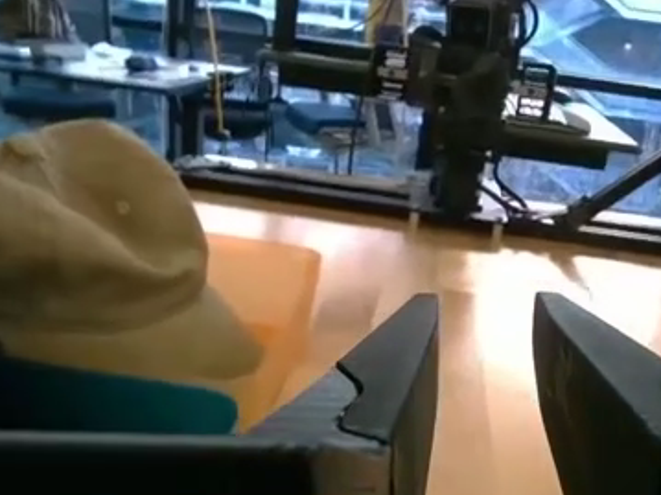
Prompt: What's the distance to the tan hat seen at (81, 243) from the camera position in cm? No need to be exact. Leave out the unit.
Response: 30

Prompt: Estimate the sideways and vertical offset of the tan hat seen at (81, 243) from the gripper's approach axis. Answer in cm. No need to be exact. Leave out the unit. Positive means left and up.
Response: (18, -6)

